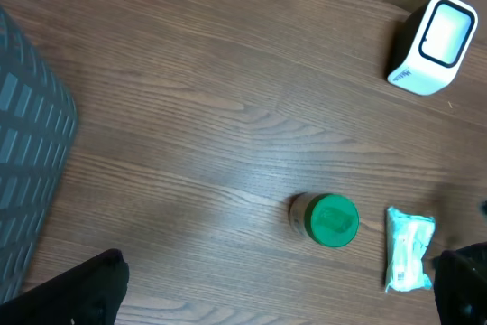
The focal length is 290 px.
Measured against the claw, the grey basket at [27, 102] lies left.
The forward offset of the grey basket from the gripper's fingertips along the gripper's pointing direction is 6 in.
